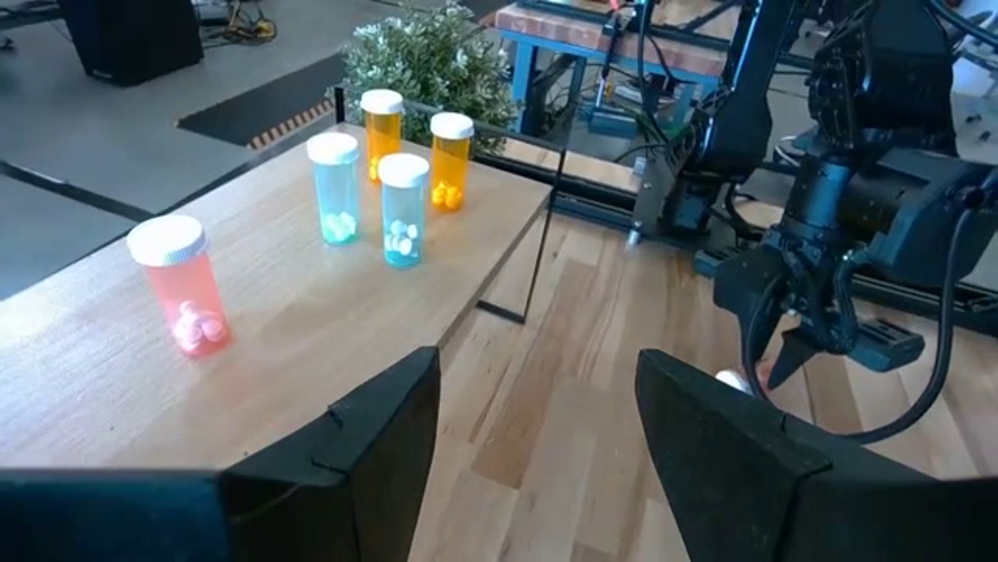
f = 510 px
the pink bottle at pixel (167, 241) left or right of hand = left
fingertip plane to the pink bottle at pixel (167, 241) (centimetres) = 9.7
